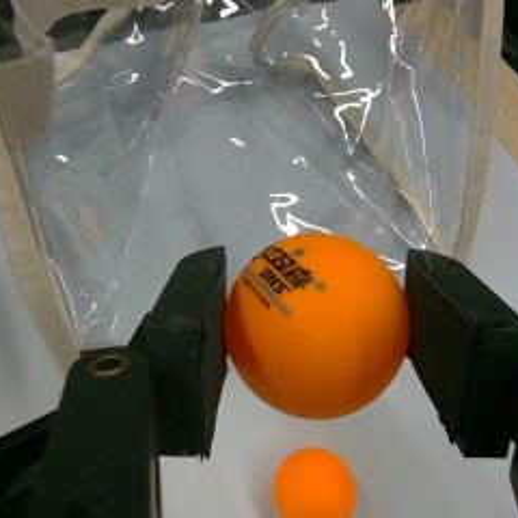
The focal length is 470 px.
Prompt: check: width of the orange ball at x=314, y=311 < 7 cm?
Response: Yes

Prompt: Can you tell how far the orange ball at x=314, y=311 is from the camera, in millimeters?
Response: Approximately 71 mm.

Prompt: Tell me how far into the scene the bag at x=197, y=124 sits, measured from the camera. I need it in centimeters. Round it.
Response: The depth is 35 cm.

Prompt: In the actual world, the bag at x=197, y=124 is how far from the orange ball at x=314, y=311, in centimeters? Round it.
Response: Somewhere around 31 cm.

